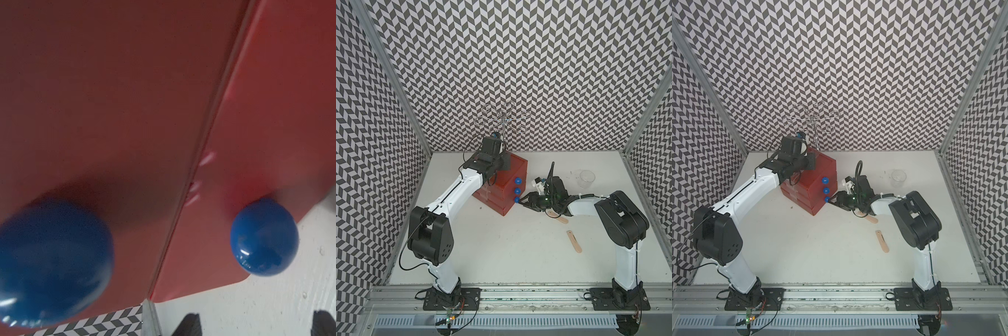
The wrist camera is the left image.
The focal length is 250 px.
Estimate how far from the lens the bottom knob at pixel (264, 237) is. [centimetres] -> approx. 8.8 cm
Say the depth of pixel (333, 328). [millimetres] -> approx. 65 mm
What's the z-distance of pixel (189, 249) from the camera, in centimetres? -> approx. 11.7 cm
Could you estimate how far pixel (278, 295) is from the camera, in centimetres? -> approx. 14.1 cm
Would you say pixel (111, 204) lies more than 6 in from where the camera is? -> no
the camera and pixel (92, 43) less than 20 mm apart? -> no
